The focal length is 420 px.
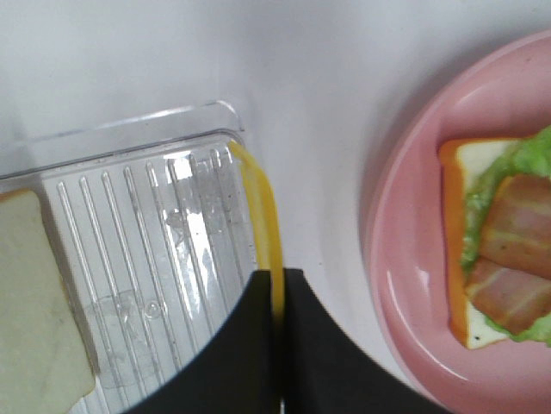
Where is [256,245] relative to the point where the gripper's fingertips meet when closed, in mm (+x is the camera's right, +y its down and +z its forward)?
(-9, -2, 102)

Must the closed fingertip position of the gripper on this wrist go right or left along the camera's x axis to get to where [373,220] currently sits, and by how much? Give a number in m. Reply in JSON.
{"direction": "right", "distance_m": 0.049}

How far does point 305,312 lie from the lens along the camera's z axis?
0.092 m

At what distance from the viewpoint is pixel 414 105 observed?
0.226 meters

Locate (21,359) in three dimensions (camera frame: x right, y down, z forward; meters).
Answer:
(-0.103, 0.070, 0.175)

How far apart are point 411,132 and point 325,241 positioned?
2.97 inches

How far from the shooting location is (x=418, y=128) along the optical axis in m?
0.194

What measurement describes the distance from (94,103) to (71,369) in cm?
12.9

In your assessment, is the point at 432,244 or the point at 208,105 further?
the point at 432,244

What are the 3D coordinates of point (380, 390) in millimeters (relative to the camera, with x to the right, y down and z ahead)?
(16, 30, 65)

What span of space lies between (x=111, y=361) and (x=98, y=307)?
1.25 inches

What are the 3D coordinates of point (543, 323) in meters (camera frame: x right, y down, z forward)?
(0.139, 0.070, 0.221)

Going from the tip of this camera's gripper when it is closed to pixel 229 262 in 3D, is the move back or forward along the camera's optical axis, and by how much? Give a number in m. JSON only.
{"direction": "forward", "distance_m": 0.110}

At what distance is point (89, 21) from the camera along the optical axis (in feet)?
0.670

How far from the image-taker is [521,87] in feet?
0.729

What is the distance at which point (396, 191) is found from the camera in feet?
0.730

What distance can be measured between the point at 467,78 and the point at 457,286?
0.106 meters

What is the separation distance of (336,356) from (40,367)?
6.47 inches

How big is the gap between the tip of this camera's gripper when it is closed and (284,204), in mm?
110

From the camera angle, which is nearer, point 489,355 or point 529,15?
point 529,15

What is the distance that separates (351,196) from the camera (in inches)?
9.11

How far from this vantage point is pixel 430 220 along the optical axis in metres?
0.233

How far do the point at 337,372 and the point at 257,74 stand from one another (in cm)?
17.1

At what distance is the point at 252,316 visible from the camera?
0.297 feet
